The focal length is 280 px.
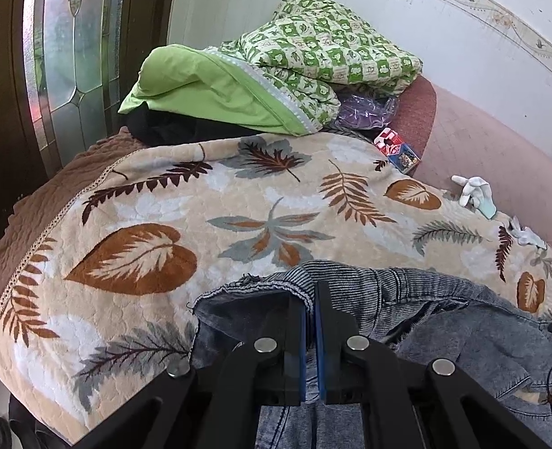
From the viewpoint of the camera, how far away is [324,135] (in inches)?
23.06

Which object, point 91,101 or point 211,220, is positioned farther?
point 91,101

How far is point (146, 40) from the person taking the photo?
0.747 metres

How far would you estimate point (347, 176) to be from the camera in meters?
0.529

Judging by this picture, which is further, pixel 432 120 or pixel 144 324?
pixel 432 120

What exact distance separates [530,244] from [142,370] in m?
0.907

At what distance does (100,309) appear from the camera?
251 millimetres

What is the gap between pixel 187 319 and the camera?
0.901 feet

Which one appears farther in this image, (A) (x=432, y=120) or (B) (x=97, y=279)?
(A) (x=432, y=120)

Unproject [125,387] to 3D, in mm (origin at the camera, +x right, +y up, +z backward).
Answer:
(-151, -157, -207)

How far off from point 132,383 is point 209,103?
1.517ft

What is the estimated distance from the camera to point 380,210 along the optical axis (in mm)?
488

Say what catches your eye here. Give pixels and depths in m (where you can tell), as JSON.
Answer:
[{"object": "grey denim pants", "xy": [455, 333]}, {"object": "leaf-patterned blanket", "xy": [148, 224], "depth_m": 0.346}]

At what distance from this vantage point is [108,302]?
0.259 meters

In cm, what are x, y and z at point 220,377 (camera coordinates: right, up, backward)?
(-1.6, -4.1, -6.6)

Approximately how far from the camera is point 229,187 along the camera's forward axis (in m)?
0.439

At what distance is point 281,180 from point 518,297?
0.549 meters

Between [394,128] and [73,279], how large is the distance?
719 mm
